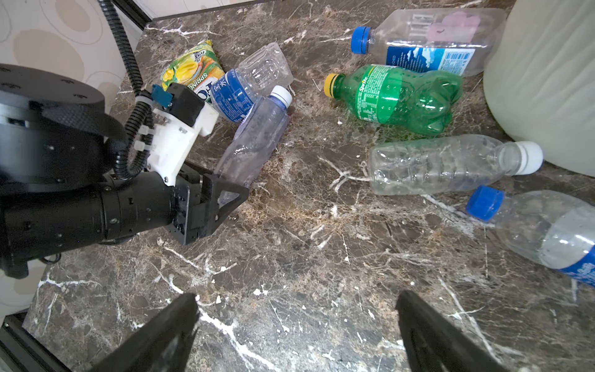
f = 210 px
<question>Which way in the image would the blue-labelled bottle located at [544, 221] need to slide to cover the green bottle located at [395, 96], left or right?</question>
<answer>left</answer>
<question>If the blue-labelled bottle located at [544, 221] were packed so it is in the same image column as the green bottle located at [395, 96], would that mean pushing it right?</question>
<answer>no</answer>
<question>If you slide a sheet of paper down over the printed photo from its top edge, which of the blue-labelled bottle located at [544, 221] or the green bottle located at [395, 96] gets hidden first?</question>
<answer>the green bottle</answer>
